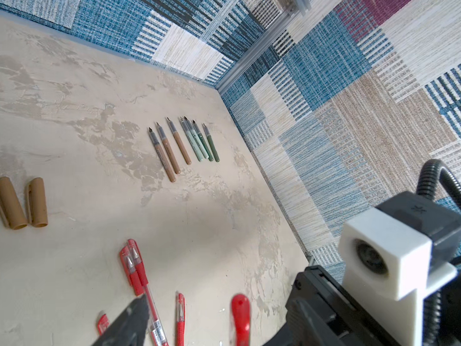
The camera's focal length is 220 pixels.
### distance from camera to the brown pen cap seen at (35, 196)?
10.2 inches

